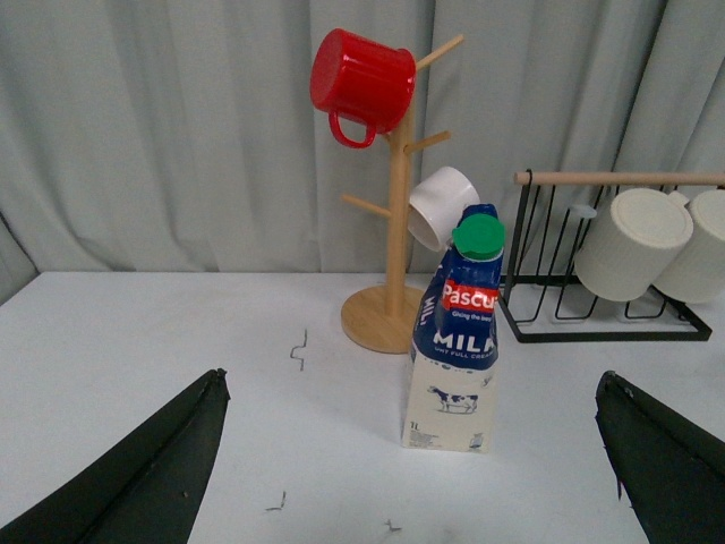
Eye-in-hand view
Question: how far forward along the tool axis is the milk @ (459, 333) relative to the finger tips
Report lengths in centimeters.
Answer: 16.4

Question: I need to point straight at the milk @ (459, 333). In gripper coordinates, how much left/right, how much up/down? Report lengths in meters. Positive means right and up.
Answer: (0.056, -0.112)

